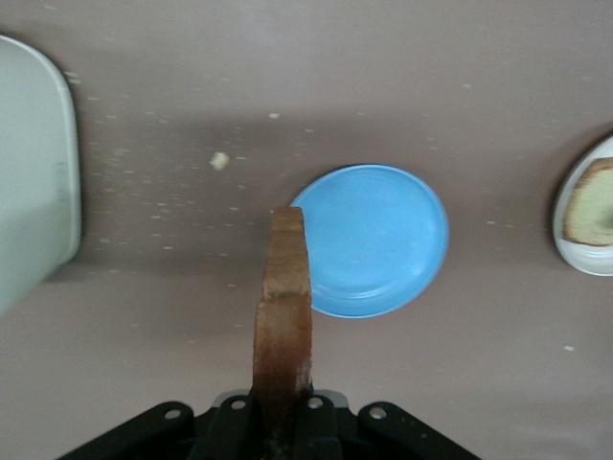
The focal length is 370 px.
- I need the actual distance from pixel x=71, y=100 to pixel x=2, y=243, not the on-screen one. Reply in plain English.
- Roughly 16 centimeters in a straight line.
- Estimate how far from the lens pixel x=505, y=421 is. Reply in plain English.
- About 62 centimeters.
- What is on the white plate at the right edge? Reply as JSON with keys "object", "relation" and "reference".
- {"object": "bread slice", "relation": "on", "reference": "white plate"}
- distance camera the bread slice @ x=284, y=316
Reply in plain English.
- That's 12 centimeters.
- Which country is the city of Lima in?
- Peru
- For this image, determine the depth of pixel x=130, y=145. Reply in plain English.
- Approximately 38 centimeters.
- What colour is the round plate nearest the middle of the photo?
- Blue
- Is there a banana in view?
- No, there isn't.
